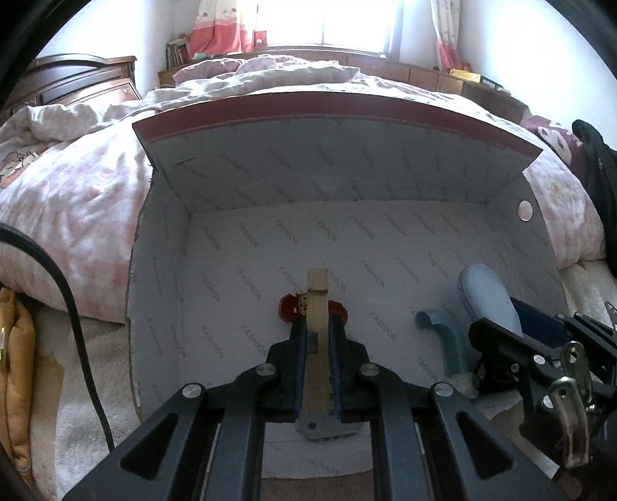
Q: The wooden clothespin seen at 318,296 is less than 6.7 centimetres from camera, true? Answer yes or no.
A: No
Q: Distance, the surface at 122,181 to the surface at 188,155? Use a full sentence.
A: Between the surface at 122,181 and the surface at 188,155, the distance is 12.4 centimetres.
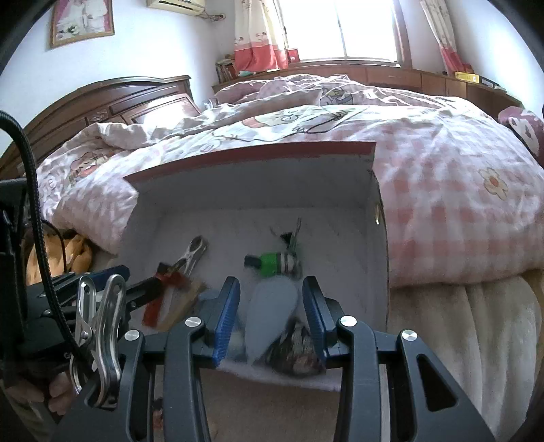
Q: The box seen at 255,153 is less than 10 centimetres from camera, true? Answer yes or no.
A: No
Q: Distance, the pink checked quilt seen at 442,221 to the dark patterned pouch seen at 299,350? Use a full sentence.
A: Between the pink checked quilt seen at 442,221 and the dark patterned pouch seen at 299,350, the distance is 17.5 centimetres.
